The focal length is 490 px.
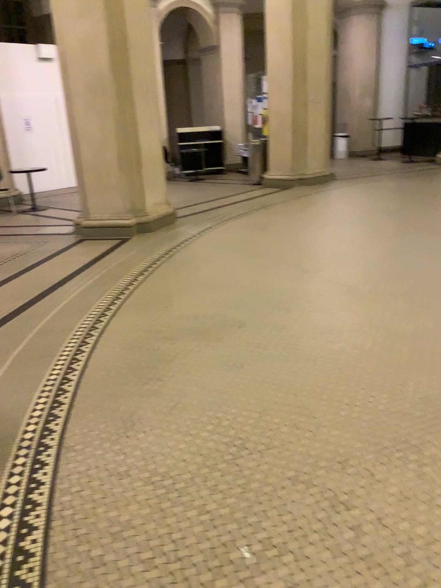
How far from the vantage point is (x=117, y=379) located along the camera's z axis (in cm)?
279

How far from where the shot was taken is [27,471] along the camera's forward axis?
208 cm

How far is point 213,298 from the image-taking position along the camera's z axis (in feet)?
12.9

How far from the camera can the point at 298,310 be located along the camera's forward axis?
3607 mm

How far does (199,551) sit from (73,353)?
5.85 ft

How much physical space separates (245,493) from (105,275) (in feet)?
10.4

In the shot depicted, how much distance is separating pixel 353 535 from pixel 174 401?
1.13 meters

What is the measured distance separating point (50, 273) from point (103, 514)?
338cm

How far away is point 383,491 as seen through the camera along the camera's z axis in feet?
6.10

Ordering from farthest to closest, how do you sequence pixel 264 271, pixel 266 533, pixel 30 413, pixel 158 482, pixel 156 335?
pixel 264 271, pixel 156 335, pixel 30 413, pixel 158 482, pixel 266 533

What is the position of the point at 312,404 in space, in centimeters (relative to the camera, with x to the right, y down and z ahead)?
(46, 58, 244)

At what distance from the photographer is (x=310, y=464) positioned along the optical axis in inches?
79.6

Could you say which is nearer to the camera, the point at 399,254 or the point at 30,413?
the point at 30,413

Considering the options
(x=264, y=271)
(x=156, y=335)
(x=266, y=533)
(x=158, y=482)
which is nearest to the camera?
(x=266, y=533)

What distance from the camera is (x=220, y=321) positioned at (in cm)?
349

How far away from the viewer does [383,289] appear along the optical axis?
12.9ft

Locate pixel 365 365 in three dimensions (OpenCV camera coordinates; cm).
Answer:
(83, 44, 278)

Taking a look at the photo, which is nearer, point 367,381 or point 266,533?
point 266,533

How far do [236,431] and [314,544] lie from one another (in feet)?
2.27

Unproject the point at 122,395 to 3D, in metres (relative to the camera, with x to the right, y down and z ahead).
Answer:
(-0.53, 0.58, 2.62)

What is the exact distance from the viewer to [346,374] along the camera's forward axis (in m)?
2.69

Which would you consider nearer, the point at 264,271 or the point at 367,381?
the point at 367,381

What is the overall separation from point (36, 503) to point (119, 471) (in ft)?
1.09
